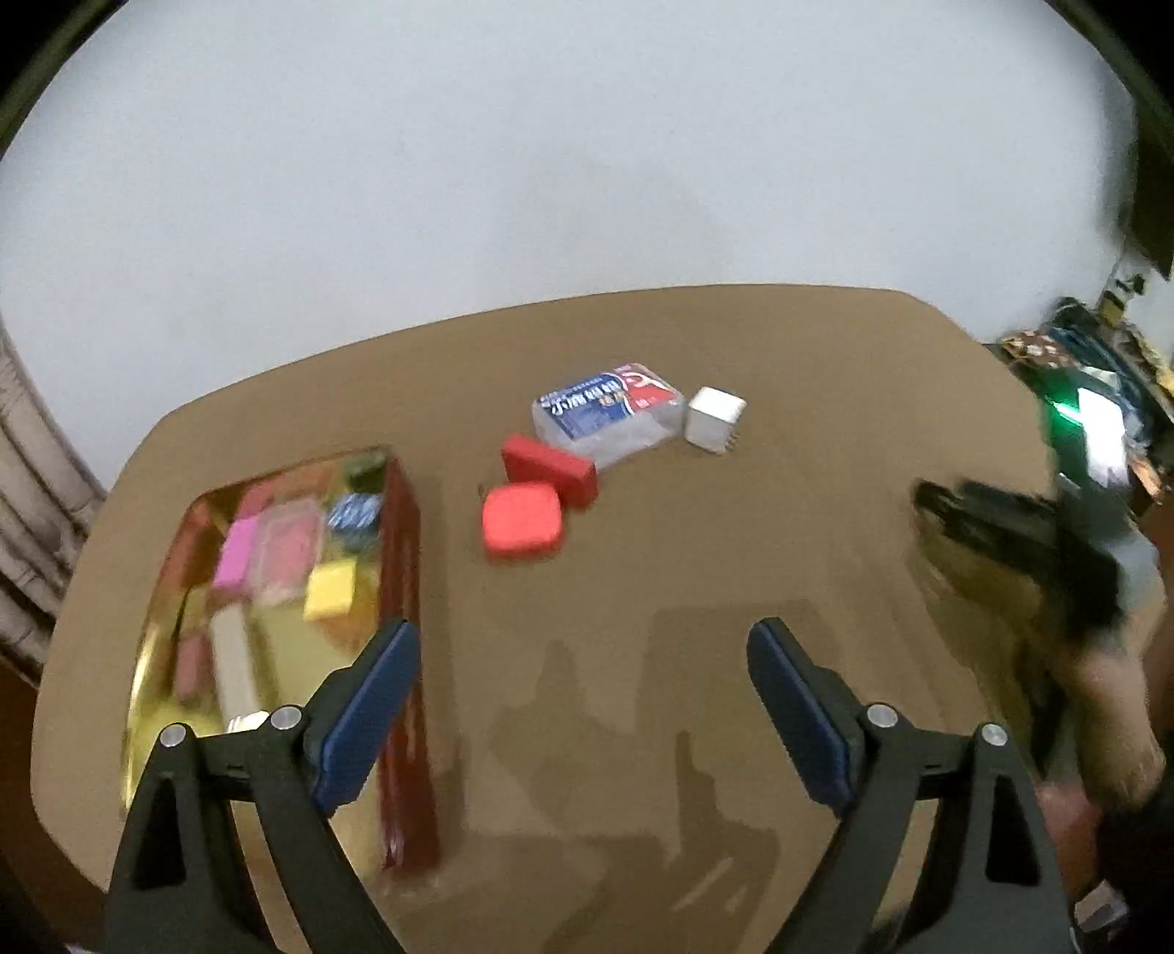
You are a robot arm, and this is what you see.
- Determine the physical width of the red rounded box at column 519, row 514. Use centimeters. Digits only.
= 4.5
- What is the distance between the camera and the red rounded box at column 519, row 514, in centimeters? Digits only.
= 25.6
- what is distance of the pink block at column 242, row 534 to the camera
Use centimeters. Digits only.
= 25.3
